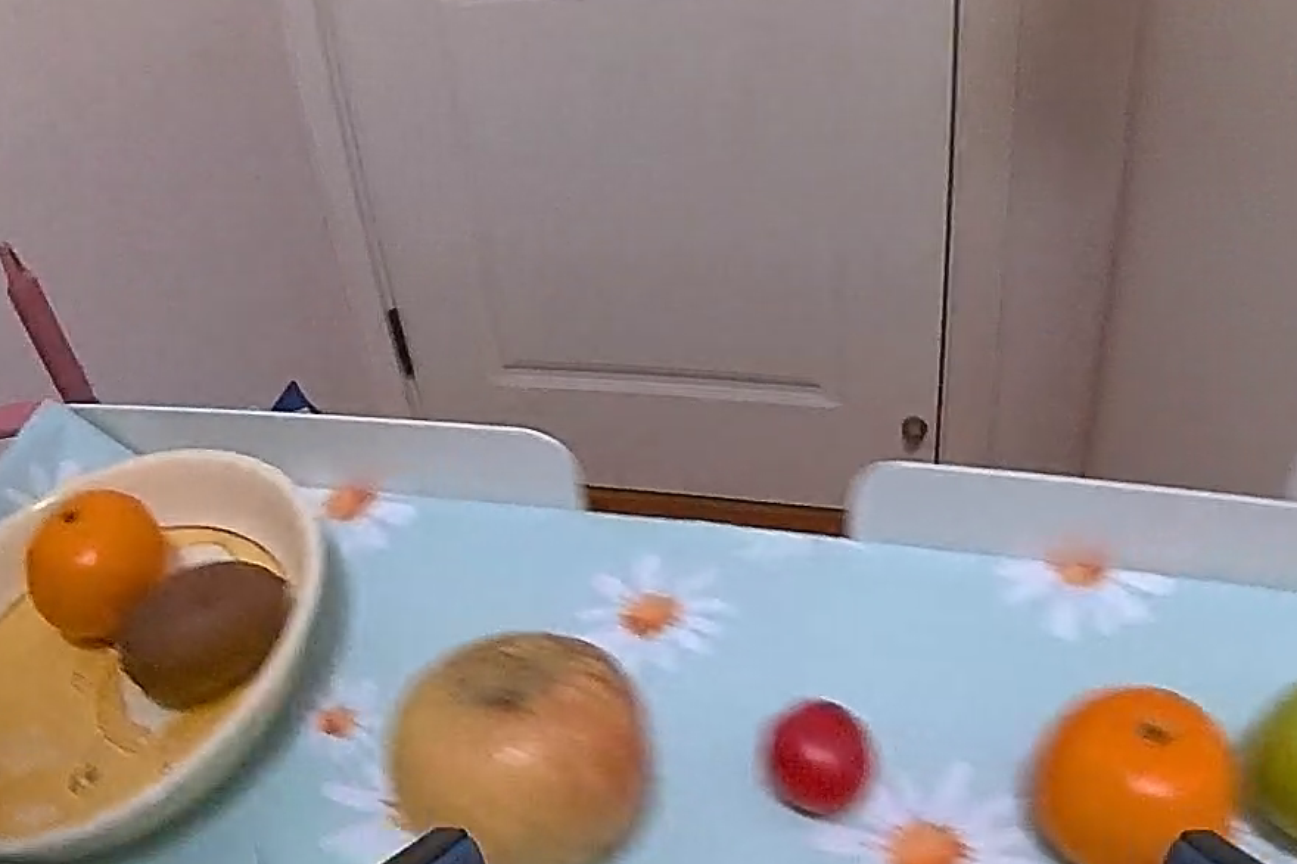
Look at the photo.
If the kiwi were nudged slightly leftward in the image, would it get farther sideways from the small red fruit near x=821, y=763?
yes
If the photo were rotated 90 degrees counterclockwise, would the small red fruit near x=821, y=763 appear below or above the kiwi?
above
